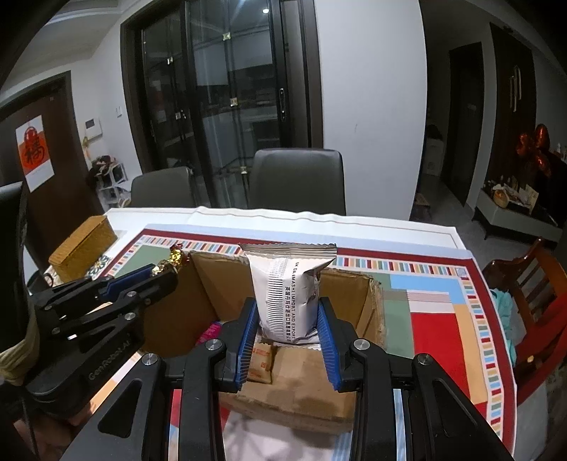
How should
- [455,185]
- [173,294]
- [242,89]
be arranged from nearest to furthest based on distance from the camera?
[173,294], [242,89], [455,185]

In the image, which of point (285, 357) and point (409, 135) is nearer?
point (285, 357)

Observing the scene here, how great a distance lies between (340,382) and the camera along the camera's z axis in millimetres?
61

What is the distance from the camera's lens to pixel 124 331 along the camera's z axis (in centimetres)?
8.1

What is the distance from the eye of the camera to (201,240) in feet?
1.775

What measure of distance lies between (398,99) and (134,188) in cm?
139.1

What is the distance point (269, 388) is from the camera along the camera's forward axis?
24.4 cm

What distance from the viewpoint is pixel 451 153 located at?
2244 millimetres

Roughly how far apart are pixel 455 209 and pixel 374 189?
5.108 ft

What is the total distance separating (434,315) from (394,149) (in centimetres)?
105.0

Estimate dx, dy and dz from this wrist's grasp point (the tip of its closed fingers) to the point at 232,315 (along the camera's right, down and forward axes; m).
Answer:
(-0.084, 0.072, 0.189)

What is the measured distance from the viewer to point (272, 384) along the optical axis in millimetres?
247

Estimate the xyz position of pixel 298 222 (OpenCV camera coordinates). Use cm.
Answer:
(3.0, -5.6, 57.1)

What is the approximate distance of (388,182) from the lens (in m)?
1.180

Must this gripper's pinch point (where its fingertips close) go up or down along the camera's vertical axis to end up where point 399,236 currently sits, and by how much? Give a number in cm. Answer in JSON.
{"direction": "up", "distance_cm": 5.6}

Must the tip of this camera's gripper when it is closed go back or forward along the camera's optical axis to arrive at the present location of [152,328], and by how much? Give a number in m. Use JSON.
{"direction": "forward", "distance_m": 0.067}

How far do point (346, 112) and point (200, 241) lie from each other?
0.999m

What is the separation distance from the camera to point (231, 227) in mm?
577

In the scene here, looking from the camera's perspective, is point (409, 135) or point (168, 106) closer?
point (409, 135)

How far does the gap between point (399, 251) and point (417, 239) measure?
0.266ft

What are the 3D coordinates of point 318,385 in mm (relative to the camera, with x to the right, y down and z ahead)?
(42, 187, 244)

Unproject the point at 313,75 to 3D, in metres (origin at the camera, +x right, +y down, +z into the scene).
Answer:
(0.142, -0.898, 0.906)

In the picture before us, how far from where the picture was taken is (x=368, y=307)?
215mm

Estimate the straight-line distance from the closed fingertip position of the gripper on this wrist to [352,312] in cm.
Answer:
14.8

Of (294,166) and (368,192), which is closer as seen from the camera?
(294,166)

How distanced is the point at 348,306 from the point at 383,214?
1.234m

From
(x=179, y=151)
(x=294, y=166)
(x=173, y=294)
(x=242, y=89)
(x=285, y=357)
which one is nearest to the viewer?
(x=173, y=294)
